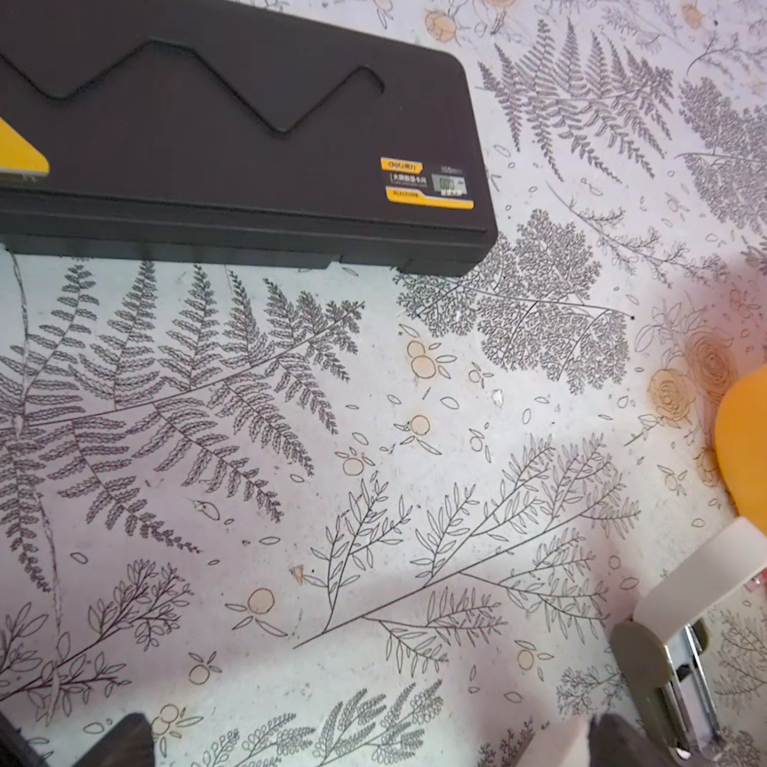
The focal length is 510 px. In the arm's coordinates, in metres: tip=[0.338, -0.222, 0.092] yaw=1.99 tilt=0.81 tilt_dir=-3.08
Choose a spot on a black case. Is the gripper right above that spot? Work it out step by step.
Black case: pixel (211, 118)
Spot straight below the gripper: (285, 682)
Offset right in the image ≈ -0.039 m
Offset up in the image ≈ 0.176 m
Image right, in the arm's axes = (cos(yaw), sin(yaw)) = (cos(1.99), sin(1.99)) = (-0.407, 0.913)
Image up, in the arm's axes = (-sin(yaw), cos(yaw)) = (-0.913, -0.407)
Move = offset right × image right + offset up × image up = -0.039 × (-0.407, 0.913) + 0.176 × (-0.913, -0.407) = (-0.145, -0.107) m
New position = tip + move = (0.338, -0.222) + (-0.145, -0.107) = (0.193, -0.329) m
Distance to move = √((-0.145)² + (-0.107)²) = 0.180 m
Lined up (within 0.02 m)? 0.180 ≥ 0.02, so no
